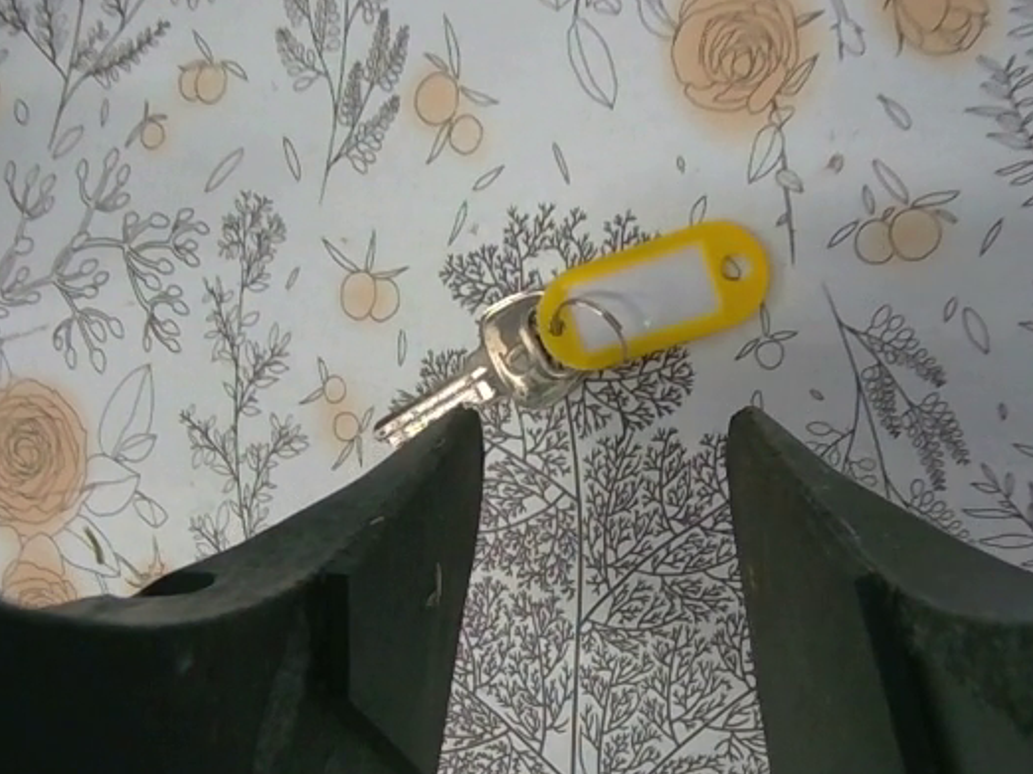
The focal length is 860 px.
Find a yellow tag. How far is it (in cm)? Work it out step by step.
Location: (677, 288)
Opposite edges: (540, 336), (766, 257)
Apparent span = sqrt((766 - 540)**2 + (336 - 257)**2) = 239 px
Real span ~ 5.0 cm
Depth = focal length * real span / apparent span = 860 * 5.0 / 239 = 18.0 cm
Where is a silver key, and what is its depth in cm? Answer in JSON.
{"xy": [509, 373], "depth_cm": 18.7}
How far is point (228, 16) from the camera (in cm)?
20.6
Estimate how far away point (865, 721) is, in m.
0.069
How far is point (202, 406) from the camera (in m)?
0.206
